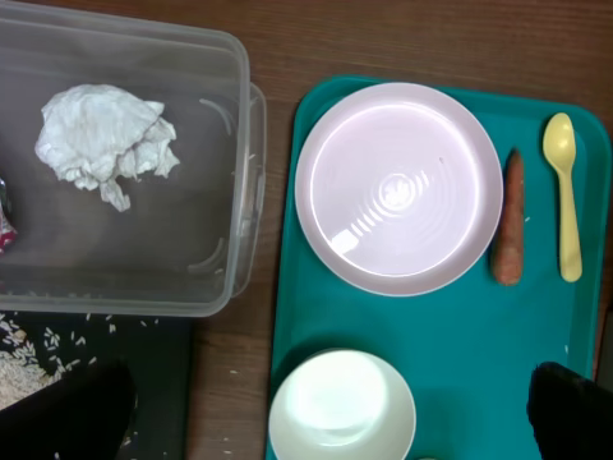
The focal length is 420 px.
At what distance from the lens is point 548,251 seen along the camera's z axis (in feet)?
1.266

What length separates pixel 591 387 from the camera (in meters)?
0.074

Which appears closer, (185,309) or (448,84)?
(185,309)

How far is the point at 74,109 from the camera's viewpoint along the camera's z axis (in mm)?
317

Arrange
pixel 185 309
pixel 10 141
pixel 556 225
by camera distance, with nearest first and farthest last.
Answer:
pixel 185 309 < pixel 10 141 < pixel 556 225

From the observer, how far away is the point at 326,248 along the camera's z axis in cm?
37.0

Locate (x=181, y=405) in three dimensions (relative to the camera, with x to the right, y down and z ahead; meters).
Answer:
(-0.108, 0.153, 0.368)

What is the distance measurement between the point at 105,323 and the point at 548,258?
41.0 cm

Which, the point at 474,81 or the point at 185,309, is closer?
the point at 185,309

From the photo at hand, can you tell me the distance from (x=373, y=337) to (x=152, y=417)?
8.10 inches

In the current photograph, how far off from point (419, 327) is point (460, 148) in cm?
17.1

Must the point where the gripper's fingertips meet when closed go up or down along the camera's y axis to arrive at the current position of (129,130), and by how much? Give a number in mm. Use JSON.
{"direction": "up", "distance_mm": 109}

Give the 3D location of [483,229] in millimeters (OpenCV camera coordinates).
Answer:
(163, -1, 372)

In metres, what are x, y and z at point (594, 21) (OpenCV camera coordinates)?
(0.285, -0.207, 0.390)

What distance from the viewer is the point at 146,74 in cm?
35.8

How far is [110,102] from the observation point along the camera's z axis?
0.320m

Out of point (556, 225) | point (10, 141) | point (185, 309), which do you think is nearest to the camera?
point (185, 309)

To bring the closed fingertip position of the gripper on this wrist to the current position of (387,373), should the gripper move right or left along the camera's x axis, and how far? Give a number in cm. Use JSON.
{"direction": "right", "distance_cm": 6.7}

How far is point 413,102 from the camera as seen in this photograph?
0.367 meters

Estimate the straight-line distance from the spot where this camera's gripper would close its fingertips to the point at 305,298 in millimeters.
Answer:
281

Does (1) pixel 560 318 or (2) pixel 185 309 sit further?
(1) pixel 560 318

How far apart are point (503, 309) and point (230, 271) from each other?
0.869ft

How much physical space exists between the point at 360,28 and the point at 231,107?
13.9 cm

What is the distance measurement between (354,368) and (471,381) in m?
0.118

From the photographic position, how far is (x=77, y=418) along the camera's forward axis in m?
0.078

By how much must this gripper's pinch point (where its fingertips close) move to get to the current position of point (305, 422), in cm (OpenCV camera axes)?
(-0.5, 13.9, 27.7)

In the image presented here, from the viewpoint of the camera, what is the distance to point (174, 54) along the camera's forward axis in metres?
0.317
